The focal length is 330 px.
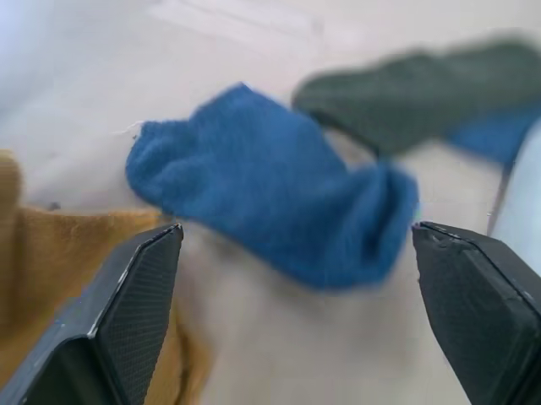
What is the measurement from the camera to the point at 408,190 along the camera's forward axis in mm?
137

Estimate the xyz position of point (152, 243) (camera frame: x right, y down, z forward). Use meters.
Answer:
(-0.028, 0.010, 0.081)

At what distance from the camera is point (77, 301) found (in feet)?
0.205

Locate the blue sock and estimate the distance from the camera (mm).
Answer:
(279, 203), 155 mm

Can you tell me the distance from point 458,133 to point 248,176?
0.125 m

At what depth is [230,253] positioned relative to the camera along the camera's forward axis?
0.157 m

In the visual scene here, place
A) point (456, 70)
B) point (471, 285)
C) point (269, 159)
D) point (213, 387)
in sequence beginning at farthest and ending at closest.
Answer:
1. point (456, 70)
2. point (269, 159)
3. point (213, 387)
4. point (471, 285)

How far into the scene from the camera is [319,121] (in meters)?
0.203

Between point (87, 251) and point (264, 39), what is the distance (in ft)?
0.708

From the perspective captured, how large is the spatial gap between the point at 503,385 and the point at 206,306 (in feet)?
0.349

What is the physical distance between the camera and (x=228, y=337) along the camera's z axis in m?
0.133

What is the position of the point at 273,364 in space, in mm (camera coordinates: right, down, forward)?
(3, 61, 126)

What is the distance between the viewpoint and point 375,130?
0.634 ft

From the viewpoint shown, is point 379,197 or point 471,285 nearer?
point 471,285

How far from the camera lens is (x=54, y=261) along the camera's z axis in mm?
132

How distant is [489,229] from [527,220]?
1.6cm

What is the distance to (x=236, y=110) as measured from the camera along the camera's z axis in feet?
0.625

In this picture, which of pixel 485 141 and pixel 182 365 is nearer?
pixel 182 365
